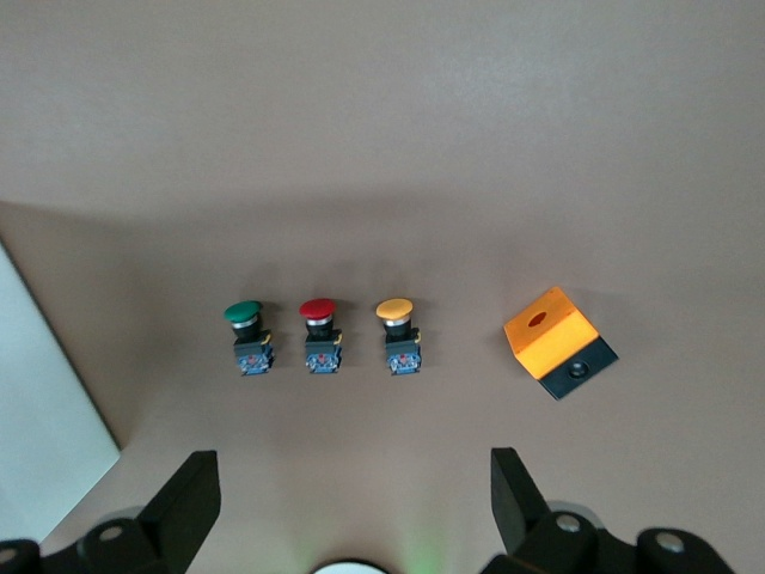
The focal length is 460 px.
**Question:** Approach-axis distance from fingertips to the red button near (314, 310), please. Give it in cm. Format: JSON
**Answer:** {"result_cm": 33.0}

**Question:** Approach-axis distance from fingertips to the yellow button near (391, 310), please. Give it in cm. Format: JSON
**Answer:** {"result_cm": 32.1}

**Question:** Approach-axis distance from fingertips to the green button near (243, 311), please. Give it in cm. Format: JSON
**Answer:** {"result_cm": 33.9}

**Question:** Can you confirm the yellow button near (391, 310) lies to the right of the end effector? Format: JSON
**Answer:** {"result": true}

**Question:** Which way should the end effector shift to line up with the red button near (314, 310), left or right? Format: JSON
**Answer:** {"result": "left"}

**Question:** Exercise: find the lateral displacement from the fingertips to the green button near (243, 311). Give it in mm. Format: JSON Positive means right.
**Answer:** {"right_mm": -139}

